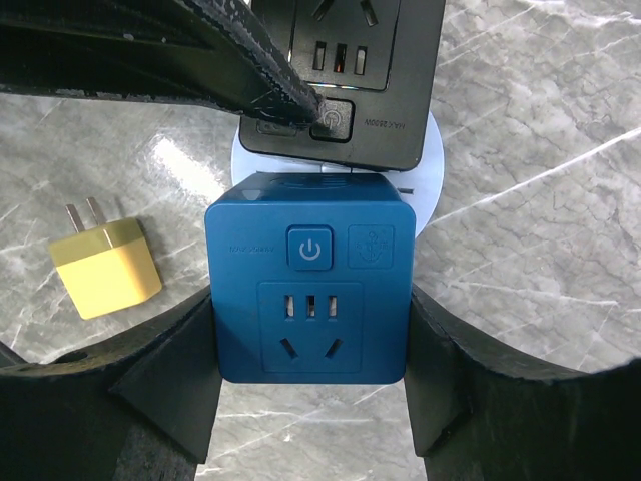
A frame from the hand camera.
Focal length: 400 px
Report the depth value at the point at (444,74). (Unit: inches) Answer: 8.0 in
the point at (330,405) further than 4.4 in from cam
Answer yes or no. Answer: yes
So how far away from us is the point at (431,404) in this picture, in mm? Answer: 95 mm
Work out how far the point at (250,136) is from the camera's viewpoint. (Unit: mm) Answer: 125 mm
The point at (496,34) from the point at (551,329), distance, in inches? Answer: 6.4 in
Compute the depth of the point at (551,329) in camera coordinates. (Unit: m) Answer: 0.223 m
